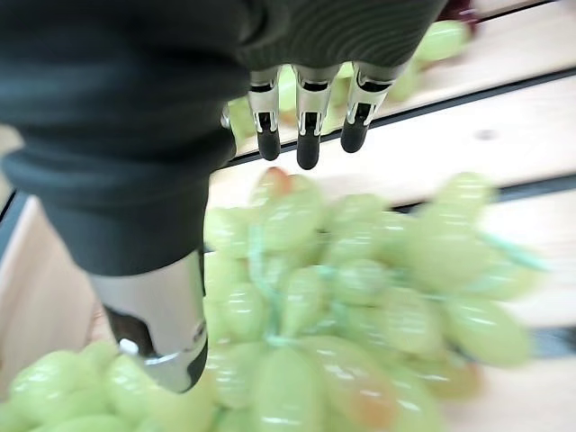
The camera sees the surface at (366, 22) at a depth of 63 millimeters.
The camera sees the surface at (130, 67) at a depth of 39 millimeters.
The camera sees the surface at (393, 22) at a depth of 64 millimeters.
